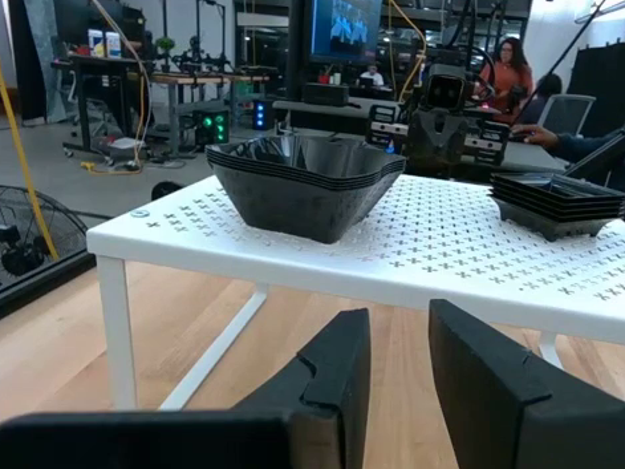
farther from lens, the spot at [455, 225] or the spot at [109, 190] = the spot at [109, 190]
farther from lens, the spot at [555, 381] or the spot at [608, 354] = the spot at [608, 354]
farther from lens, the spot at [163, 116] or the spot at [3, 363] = the spot at [163, 116]
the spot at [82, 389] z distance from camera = 34 cm
